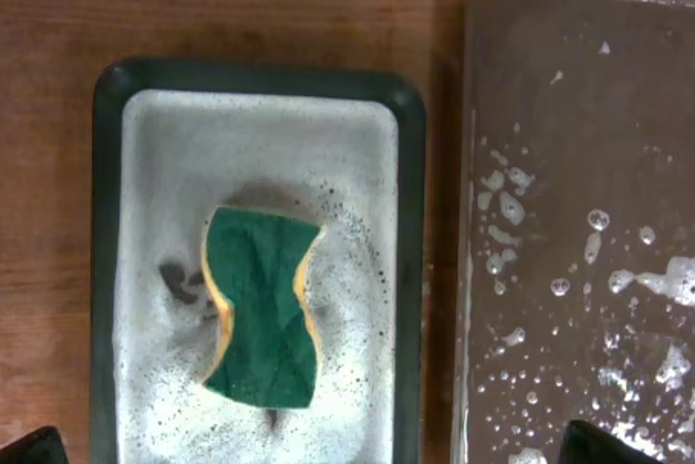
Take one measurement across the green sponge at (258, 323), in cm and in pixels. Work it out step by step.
True span ≈ 11.0 cm
Edges: (258, 406), (260, 213)
Span in pixels = √((260 - 258)² + (406 - 213)²) = 193 px
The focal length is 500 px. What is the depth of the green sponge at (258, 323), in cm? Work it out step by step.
Distance from the camera = focal length · true span / span in pixels = 500 · 11.0 / 193 = 28.5 cm
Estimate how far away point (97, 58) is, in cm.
30.7
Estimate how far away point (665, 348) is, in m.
0.356
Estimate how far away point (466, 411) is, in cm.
33.6
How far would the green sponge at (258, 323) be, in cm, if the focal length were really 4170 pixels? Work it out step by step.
Distance from the camera = focal length · true span / span in pixels = 4170 · 11.0 / 193 = 237.7 cm
